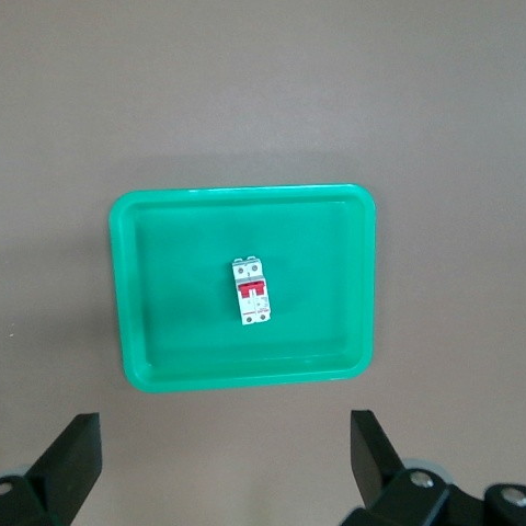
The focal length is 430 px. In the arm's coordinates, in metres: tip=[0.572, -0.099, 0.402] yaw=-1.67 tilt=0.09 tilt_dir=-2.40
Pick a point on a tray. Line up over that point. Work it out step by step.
Tray: pixel (163, 241)
Where the gripper would land: (221, 256)
Gap right in the image ≈ -0.074 m
Gap up in the image ≈ 0.022 m
Image right, in the arm's axes = (cos(yaw), sin(yaw)) = (cos(-1.67), sin(-1.67)) = (-0.099, -0.995)
Image up, in the arm's axes = (-sin(yaw), cos(yaw)) = (0.995, -0.099)
Move = gap right × image right + gap up × image up = -0.074 × (-0.099, -0.995) + 0.022 × (0.995, -0.099) = (0.029, 0.071) m
New position = tip + move = (0.572, -0.099) + (0.029, 0.071) = (0.601, -0.028) m
Length of the move = √(0.029² + 0.071²) = 0.077 m
Lined up before the move (within 0.02 m)? 0.077 ≥ 0.02, so no
